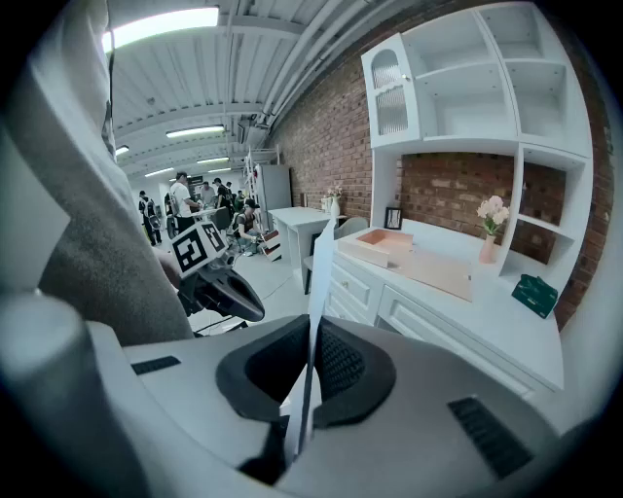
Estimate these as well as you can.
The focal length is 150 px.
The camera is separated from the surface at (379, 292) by 482 mm.
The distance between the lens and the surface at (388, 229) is 943 mm.
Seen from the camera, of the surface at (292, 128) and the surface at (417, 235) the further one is the surface at (292, 128).
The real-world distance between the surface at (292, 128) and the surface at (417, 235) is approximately 2554 mm.
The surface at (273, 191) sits 2479 mm from the camera.
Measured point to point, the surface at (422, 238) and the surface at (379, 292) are 545 mm apart.
